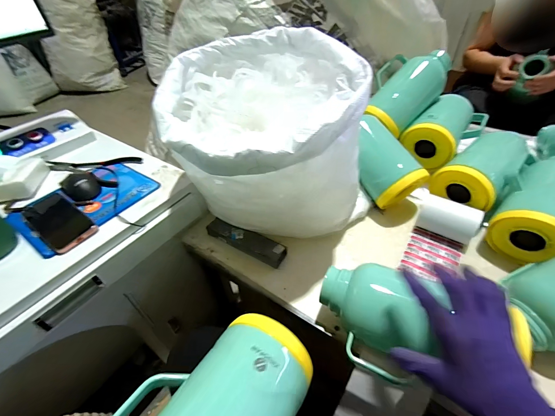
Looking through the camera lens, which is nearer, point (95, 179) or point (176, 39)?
point (95, 179)

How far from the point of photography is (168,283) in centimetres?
69.5

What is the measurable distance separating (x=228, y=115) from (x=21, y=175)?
1.615ft

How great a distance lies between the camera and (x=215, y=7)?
2.433 ft

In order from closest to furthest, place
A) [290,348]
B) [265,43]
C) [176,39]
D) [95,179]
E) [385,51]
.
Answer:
[290,348] → [265,43] → [95,179] → [385,51] → [176,39]

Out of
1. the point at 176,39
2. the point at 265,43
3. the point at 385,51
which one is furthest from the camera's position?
the point at 176,39

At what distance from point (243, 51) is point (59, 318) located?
615 millimetres

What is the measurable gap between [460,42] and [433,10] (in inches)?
72.49

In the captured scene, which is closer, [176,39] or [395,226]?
[395,226]

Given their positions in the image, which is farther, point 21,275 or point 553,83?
point 553,83

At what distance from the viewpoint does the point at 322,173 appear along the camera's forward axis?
45.4cm

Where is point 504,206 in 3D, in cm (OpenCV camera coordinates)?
(49.6, -0.3, 59.2)

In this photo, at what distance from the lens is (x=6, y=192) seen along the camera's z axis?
568mm

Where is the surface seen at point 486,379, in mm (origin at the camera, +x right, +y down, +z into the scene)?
(204, 168, 265)

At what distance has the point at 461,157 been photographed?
66.1 cm

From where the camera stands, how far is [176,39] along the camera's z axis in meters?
0.864

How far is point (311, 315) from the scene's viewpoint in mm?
507

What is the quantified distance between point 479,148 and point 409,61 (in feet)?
0.934

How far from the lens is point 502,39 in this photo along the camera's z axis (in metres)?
1.085

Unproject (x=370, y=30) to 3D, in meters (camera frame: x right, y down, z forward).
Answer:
(0.243, -0.465, 0.712)

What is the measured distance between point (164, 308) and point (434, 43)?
97.4 centimetres

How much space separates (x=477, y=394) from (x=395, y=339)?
121 mm

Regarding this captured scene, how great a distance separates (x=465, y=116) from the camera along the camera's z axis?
70.7 centimetres
